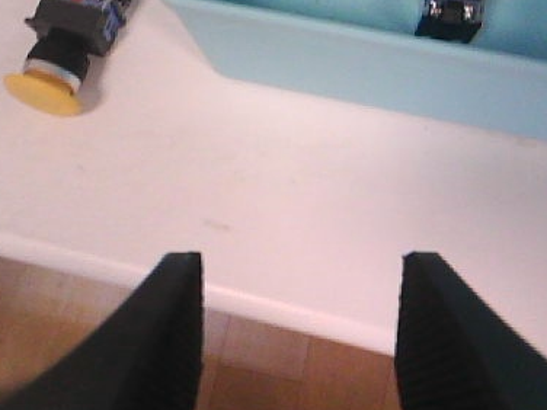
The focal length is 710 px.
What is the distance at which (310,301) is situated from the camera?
0.353 metres

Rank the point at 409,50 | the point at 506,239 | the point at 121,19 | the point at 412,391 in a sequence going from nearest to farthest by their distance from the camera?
1. the point at 412,391
2. the point at 409,50
3. the point at 506,239
4. the point at 121,19

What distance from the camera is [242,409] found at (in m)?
1.042

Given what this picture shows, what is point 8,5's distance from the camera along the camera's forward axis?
1.288ft

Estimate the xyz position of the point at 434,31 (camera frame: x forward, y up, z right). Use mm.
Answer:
(352, 87, 81)

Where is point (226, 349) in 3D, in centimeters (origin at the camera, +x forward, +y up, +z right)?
(106.0, -20.6, -6.7)

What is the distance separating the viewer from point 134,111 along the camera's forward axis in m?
0.376

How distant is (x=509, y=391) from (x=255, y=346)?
3.276 ft

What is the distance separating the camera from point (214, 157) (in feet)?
1.212

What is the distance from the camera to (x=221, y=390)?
3.442ft

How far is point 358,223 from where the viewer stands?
1.176 feet

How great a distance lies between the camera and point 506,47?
0.366 m

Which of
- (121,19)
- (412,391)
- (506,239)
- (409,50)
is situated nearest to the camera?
(412,391)

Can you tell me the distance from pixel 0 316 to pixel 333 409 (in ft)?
1.654

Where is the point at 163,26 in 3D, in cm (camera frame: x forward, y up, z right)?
(38.5, 9.7, -6.0)

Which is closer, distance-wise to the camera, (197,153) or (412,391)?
(412,391)

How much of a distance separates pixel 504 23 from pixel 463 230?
113 mm

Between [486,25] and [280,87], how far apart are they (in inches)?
4.51

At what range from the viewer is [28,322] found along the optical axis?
1095mm

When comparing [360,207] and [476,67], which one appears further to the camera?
[360,207]

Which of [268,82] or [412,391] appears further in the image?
[268,82]

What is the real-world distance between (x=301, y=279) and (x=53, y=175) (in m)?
0.138

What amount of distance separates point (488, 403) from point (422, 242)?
285 millimetres
